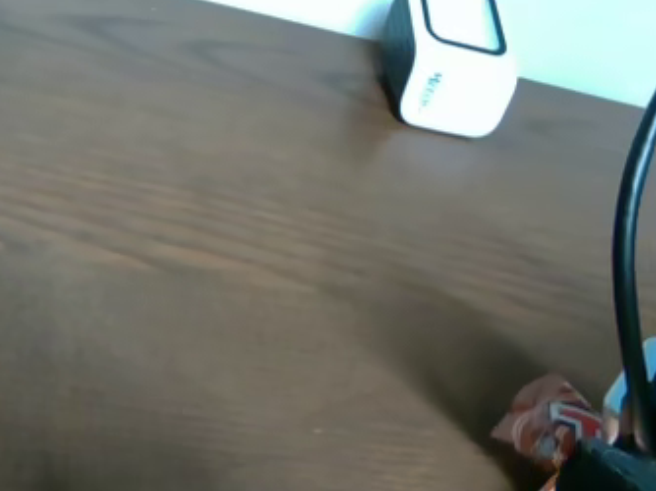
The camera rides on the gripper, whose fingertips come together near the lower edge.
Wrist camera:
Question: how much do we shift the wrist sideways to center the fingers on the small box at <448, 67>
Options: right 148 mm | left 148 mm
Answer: right 148 mm

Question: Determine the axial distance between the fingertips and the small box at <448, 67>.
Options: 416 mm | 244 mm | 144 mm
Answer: 416 mm

